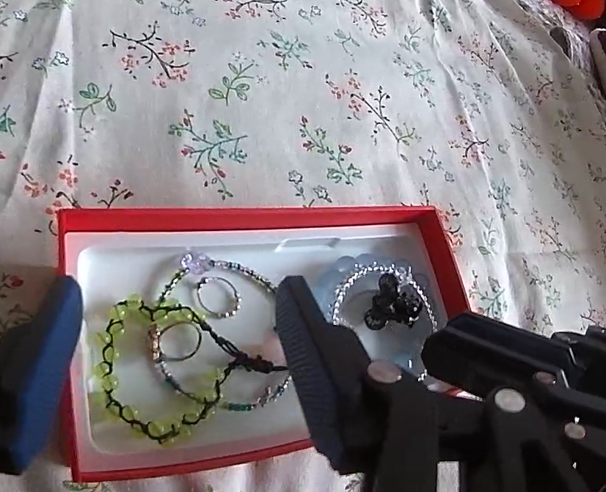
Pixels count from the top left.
Input: What's the distance from my viewpoint to the surface at (x=166, y=375)?
Output: 153 mm
Input: Where along the depth axis is the surface at (x=296, y=259), counting from the camera?
Output: 197 mm
Input: Report the depth value at the surface at (x=285, y=325).
Output: 118 mm
Input: How far does the camera sit from the surface at (x=138, y=203)?
Output: 211 mm
Input: Is the camera more than 140 mm away from the surface at (x=391, y=431)? True or false?
Output: false
Input: What distance is the surface at (x=100, y=417) from the camera at?
Output: 131 mm
